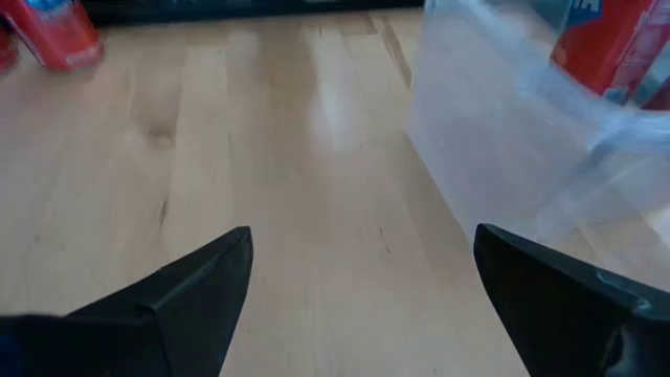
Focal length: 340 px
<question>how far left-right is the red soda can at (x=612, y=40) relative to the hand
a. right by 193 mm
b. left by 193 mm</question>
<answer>a</answer>
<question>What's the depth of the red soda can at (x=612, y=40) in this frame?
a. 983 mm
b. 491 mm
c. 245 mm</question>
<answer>c</answer>
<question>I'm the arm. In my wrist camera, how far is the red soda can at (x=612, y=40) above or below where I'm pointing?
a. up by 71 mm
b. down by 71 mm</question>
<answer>a</answer>
